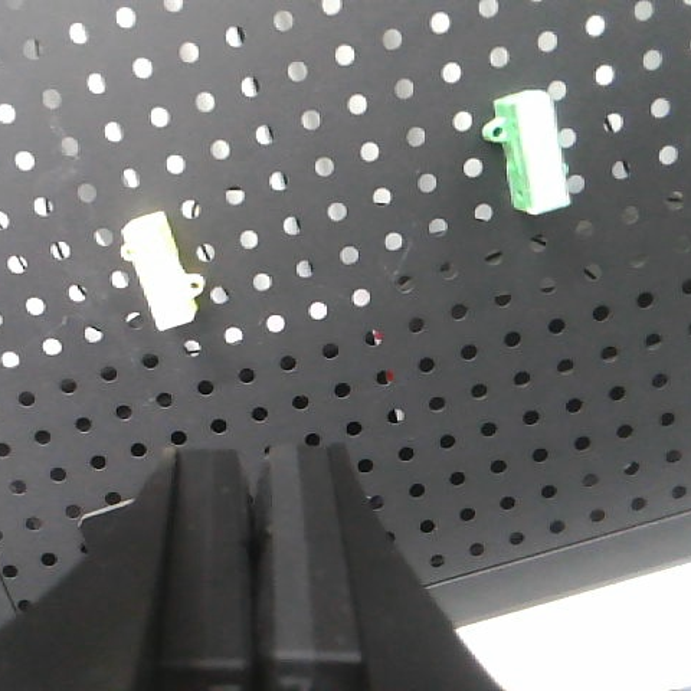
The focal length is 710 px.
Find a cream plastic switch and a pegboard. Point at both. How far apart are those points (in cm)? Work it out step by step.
Cream plastic switch: at (172, 288), depth ≈ 23.0 cm
Pegboard: at (517, 375), depth ≈ 26.6 cm
Offset in the image plane ≈ 12.9 cm
Depth offset = 26.6 - 23.0 = 3.6 cm
Straight-line distance = sqrt(offset in the image plane^2 + depth offset^2) = sqrt(12.9^2 + 3.6^2) = 13.4 cm
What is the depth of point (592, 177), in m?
0.241
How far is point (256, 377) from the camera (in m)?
0.256
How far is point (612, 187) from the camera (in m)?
0.242
